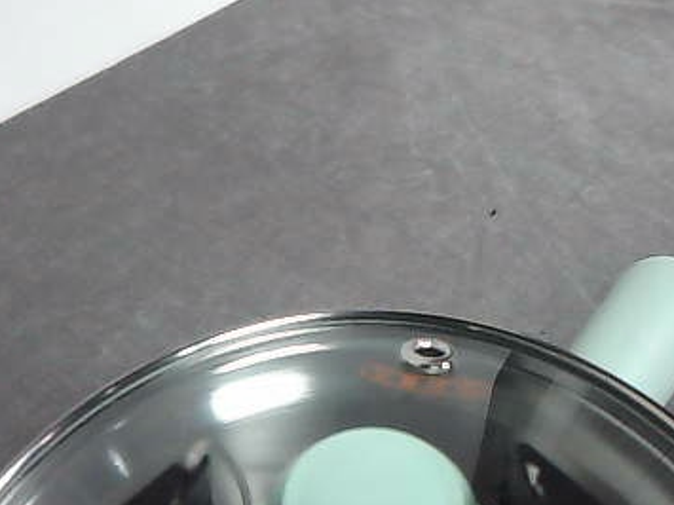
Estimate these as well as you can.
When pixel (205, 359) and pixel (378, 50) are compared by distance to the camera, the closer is pixel (205, 359).
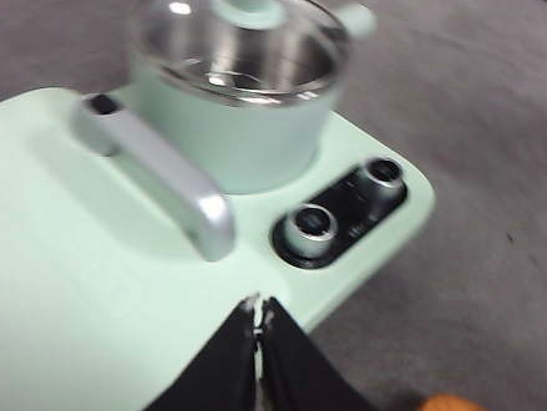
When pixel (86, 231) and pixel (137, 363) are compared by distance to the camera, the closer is pixel (137, 363).
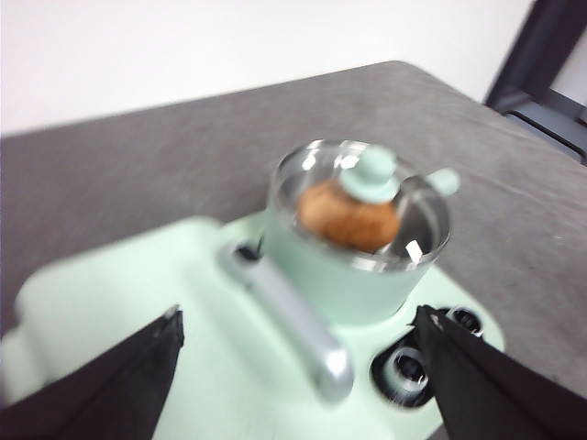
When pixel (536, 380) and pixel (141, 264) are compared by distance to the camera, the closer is pixel (536, 380).
